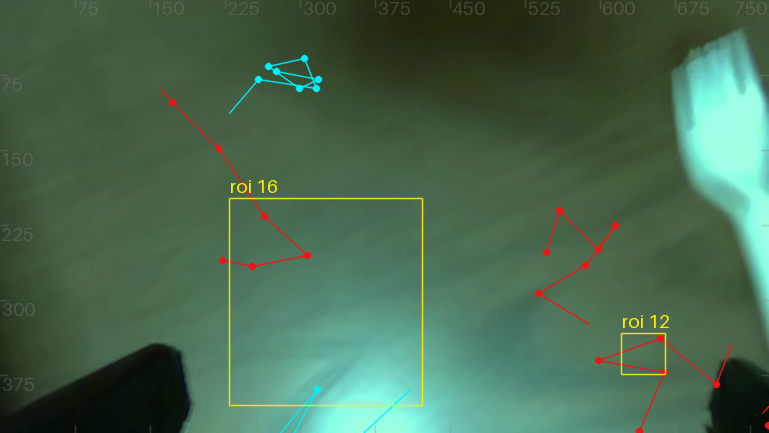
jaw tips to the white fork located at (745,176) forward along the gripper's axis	12.3 cm
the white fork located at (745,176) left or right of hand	right
